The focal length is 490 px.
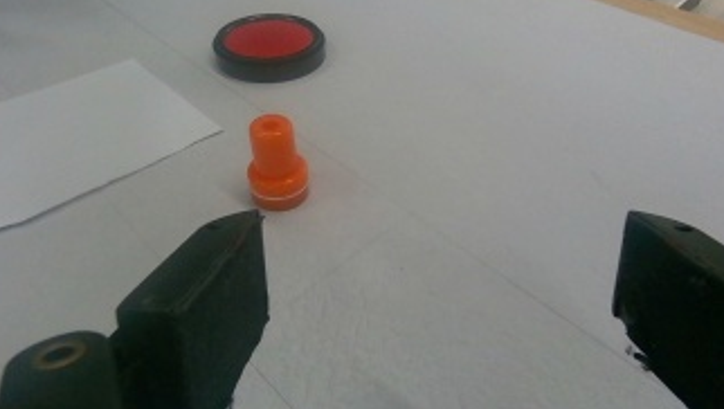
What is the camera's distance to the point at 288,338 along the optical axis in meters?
0.174

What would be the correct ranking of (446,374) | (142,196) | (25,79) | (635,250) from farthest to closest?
(25,79), (142,196), (446,374), (635,250)

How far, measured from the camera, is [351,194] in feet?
0.746

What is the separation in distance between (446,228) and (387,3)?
0.789 feet

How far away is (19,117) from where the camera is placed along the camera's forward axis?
271 mm

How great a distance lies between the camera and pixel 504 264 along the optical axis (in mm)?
197

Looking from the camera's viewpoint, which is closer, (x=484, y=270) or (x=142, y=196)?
(x=484, y=270)

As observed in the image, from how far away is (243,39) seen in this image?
312mm

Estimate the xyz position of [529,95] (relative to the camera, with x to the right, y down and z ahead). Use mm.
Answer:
(101, -66, 288)

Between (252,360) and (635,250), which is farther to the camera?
(252,360)

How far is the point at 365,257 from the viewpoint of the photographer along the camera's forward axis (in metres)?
0.200

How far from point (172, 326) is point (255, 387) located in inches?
4.20

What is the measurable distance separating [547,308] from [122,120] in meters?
0.233

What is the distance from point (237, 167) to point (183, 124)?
0.161 feet

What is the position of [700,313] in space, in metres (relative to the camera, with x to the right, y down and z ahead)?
(0.052, 0.017, 0.071)

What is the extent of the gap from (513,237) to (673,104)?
162 millimetres

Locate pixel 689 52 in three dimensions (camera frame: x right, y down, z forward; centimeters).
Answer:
(23.3, -10.8, 33.1)

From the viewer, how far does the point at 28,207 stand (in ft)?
0.730

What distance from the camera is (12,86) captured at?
295 millimetres

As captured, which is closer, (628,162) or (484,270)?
(484,270)

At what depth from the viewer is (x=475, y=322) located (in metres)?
0.177

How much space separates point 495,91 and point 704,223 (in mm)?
135

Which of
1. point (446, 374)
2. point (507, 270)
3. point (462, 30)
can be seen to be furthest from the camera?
point (462, 30)
